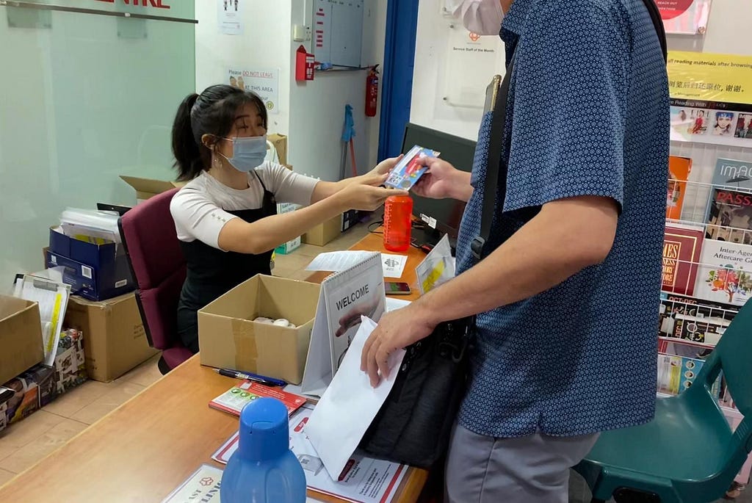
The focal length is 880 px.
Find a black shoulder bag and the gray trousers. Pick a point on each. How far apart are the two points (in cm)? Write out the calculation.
Black shoulder bag: pixel (435, 362), depth ≈ 157.3 cm
Gray trousers: pixel (512, 467), depth ≈ 153.3 cm
Difference in the image plane ≈ 22.2 cm
Depth difference = 157.3 - 153.3 = 4.0 cm
Distance = √(difference in the image plane² + depth difference²) = √(22.2² + 4.0²) = 22.6 cm
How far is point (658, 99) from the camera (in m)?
1.450
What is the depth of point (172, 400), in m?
1.801
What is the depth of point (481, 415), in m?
1.528
